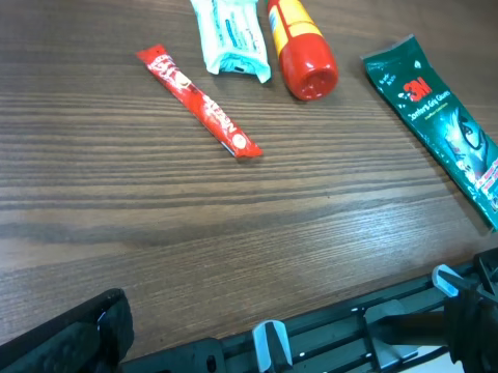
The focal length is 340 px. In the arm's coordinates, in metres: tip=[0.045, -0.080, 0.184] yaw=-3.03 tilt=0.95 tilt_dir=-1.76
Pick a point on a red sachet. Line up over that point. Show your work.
Red sachet: pixel (203, 108)
Going straight down, the gripper lands at: (193, 329)
Offset right in the image ≈ -0.018 m, ignoring height (the point only appears right of the landing spot because of the viewpoint)
Offset up in the image ≈ 0.200 m
Image right, in the arm's axes = (cos(yaw), sin(yaw)) = (cos(-3.03), sin(-3.03)) = (-0.994, -0.111)
Image up, in the arm's axes = (-sin(yaw), cos(yaw)) = (0.111, -0.994)
Move = offset right * image right + offset up * image up = -0.018 * (-0.994, -0.111) + 0.200 * (0.111, -0.994) = (0.040, -0.197) m
Goal = tip + move = (0.045, -0.080) + (0.040, -0.197) = (0.085, -0.277) m
Distance to move = sqrt(0.040^2 + (-0.197)^2) = 0.201 m
Already lined up (within 0.02 m)? 0.201 >= 0.02, so no
